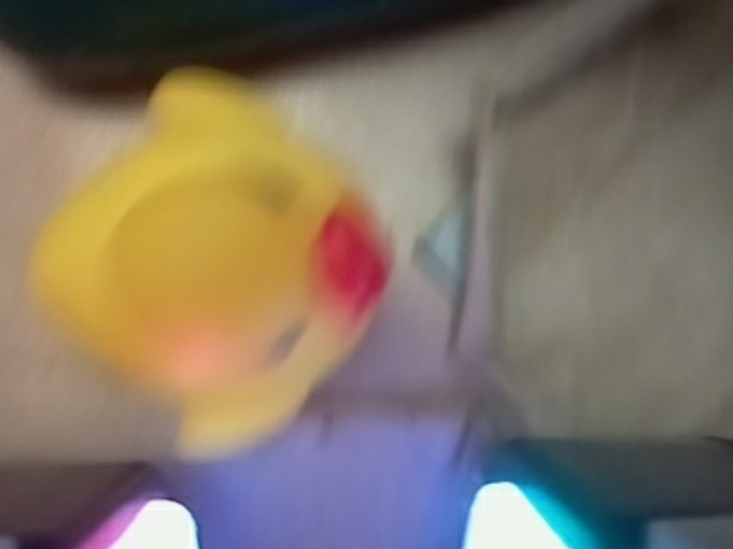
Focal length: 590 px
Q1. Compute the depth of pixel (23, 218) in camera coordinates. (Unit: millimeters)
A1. roughly 72 millimeters

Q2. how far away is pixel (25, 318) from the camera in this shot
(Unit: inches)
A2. roughly 3 inches

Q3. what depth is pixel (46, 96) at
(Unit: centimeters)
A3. roughly 7 centimeters

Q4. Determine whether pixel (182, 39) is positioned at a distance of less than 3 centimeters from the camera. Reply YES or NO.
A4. NO

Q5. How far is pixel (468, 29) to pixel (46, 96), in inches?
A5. roughly 2 inches

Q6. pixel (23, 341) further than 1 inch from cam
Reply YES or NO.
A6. YES

